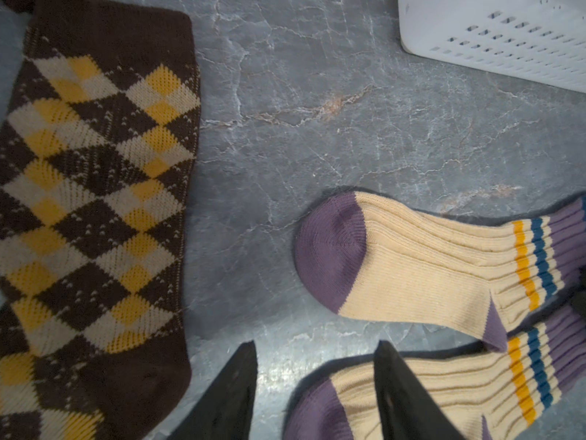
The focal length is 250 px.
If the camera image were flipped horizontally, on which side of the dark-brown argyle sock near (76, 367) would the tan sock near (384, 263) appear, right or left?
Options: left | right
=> left
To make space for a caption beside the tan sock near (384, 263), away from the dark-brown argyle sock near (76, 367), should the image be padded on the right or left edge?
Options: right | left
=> right
